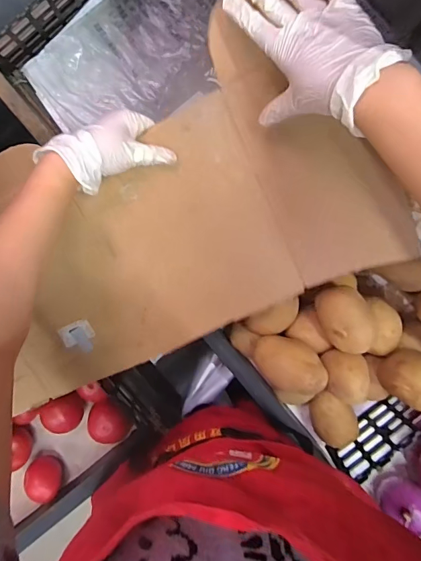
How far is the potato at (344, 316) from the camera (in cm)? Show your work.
Opposite edges: (344, 286), (344, 352)
Real span ≈ 9.1 cm
Apparent span = 352 − 286 = 66 px
Focal length ≈ 410 px
Distance = focal length × real span ÷ apparent span = 410 × 9.1 ÷ 66 = 56.5 cm
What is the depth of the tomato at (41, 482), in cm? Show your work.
Opposite edges: (43, 453), (43, 505)
Real span ≈ 8.3 cm
Apparent span = 505 − 453 = 52 px
Distance = focal length × real span ÷ apparent span = 410 × 8.3 ÷ 52 = 65.4 cm
